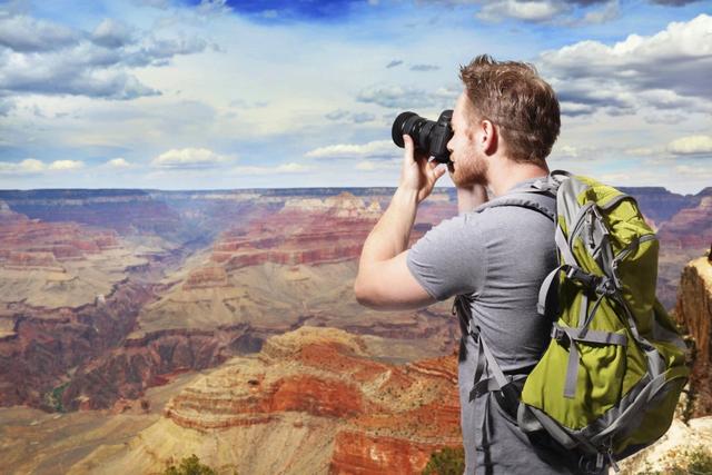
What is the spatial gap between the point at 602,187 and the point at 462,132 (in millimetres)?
597

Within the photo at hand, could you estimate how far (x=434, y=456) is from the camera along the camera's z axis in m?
25.3

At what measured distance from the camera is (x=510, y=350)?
2680 millimetres

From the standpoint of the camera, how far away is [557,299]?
99.0 inches

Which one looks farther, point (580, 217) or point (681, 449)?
point (681, 449)

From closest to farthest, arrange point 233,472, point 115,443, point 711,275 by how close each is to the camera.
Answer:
point 711,275
point 233,472
point 115,443

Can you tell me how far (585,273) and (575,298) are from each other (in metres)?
0.12

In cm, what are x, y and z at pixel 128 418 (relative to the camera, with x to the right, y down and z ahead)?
(-2394, 1908, 6981)

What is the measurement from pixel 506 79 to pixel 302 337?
62.1 metres

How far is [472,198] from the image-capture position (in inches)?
120

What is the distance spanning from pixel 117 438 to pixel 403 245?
66.7 m

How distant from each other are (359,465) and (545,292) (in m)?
32.3

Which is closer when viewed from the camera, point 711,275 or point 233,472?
point 711,275

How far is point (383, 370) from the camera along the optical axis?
42906 millimetres

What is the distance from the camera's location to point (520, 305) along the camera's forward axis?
8.52 ft

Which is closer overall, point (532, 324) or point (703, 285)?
point (532, 324)

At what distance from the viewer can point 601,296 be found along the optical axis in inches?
92.0

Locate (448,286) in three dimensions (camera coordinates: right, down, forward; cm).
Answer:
(36, 19, 254)

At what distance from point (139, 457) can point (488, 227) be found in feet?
160

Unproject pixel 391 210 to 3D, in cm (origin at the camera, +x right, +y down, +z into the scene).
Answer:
(15, -12, 291)

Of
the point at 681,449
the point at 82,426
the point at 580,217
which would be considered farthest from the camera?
the point at 82,426

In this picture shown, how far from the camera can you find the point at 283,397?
44.5 meters

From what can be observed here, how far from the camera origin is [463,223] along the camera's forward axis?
2539mm
